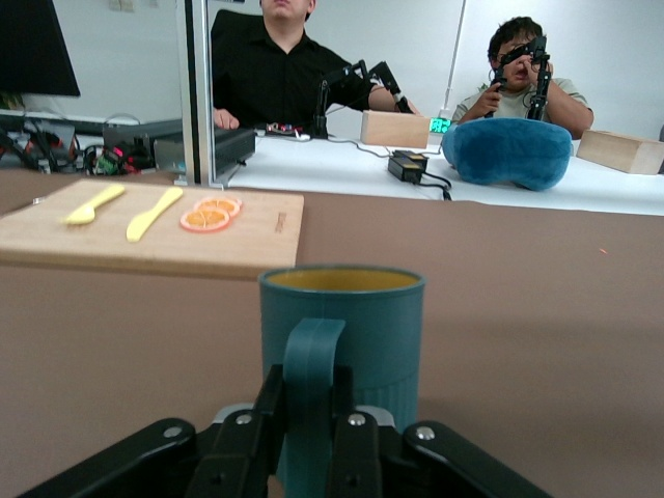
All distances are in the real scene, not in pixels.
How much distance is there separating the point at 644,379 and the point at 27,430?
0.411 metres

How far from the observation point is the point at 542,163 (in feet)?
2.719

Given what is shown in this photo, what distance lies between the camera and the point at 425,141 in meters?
1.252

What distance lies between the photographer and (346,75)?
1.299 m

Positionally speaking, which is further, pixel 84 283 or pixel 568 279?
pixel 568 279

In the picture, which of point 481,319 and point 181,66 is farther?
point 181,66

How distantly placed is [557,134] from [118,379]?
87.7 cm

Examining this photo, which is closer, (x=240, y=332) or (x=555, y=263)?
(x=240, y=332)

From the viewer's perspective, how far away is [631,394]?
28.5cm

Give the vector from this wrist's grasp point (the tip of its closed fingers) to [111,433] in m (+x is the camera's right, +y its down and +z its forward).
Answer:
(-0.114, 0.037, 0.056)

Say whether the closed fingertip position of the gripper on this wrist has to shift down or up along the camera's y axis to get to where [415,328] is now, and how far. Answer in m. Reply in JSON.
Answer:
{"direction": "up", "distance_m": 0.029}

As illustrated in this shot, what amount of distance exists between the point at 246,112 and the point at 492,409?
1385 mm

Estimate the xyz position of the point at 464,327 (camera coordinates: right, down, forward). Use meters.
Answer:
(0.111, 0.064, 0.346)

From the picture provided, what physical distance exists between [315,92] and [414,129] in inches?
17.02

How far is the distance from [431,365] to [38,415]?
0.249 m

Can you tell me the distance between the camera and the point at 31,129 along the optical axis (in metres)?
0.765

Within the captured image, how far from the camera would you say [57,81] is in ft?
2.807

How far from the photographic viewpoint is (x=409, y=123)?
1.226 metres

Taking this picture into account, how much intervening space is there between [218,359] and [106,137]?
0.733m

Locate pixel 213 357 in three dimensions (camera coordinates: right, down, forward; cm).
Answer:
(-8.7, 7.4, 28.5)

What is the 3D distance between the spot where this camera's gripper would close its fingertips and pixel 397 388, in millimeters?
38

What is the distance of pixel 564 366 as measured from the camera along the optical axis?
1.011 feet

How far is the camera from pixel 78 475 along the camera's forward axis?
93mm

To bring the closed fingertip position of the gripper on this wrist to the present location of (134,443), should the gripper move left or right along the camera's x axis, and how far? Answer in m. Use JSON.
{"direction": "left", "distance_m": 0.043}

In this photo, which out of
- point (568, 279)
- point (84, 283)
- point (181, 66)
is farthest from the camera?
point (181, 66)

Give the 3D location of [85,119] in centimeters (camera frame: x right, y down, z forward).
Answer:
(-75.1, -40.2, 119.9)

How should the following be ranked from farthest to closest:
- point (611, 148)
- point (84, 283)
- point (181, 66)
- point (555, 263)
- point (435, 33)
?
point (435, 33), point (611, 148), point (181, 66), point (555, 263), point (84, 283)
